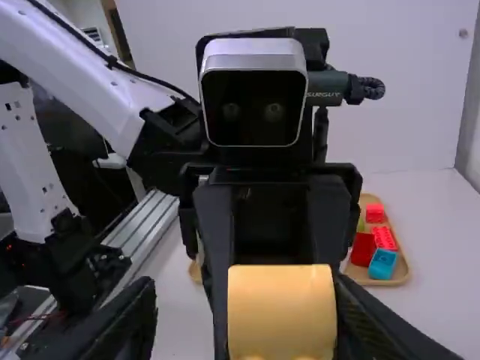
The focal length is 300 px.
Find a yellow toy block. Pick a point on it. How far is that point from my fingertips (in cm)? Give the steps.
Where the fingertips would meet: pixel (243, 291), depth ≈ 9.5 cm
Yellow toy block: pixel (281, 307), depth ≈ 8.4 cm
Forward = object depth − fingertip depth = 8.4 − 9.5 = -1.1 cm
Right of the fingertips ≈ 1.1 cm
Down from the fingertips ≈ 0.1 cm
Total distance = √(forward² + right² + down²) = √((-1.1)² + 1.1² + 0.1²) = 1.6 cm
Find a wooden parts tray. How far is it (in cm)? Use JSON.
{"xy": [397, 278], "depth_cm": 46.1}
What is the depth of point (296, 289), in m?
0.09
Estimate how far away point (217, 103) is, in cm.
12.6
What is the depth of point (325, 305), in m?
0.09
